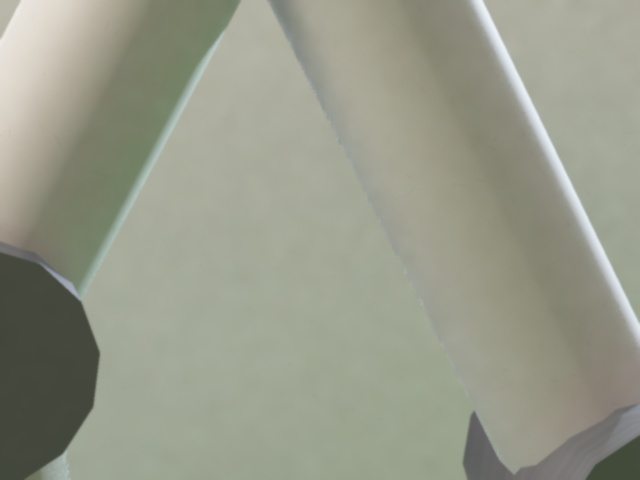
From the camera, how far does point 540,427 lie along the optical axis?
0.59m

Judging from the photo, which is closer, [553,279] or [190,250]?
[553,279]

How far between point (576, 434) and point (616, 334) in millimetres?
33

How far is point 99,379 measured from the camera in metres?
1.04

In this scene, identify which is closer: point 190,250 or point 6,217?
point 6,217

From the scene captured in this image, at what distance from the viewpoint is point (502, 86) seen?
578 mm

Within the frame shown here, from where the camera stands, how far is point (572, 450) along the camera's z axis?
581 millimetres

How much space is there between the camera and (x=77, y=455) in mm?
1066

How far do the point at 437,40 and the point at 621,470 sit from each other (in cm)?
13.7

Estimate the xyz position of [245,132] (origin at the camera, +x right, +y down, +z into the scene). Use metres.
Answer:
(-0.037, -0.053, 0.958)

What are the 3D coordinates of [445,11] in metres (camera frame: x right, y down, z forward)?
(0.037, -0.067, 0.568)

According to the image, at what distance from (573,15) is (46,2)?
356 millimetres

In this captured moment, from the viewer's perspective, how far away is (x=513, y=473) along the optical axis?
60.5cm

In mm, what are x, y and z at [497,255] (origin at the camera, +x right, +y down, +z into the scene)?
(53, 5, 576)

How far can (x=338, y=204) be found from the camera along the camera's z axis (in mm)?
947

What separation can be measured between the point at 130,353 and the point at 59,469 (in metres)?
0.42

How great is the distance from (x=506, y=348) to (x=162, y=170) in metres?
0.43

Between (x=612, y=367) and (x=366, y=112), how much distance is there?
0.352 ft

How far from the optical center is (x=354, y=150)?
585 mm

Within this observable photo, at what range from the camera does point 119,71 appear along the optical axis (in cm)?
56.2
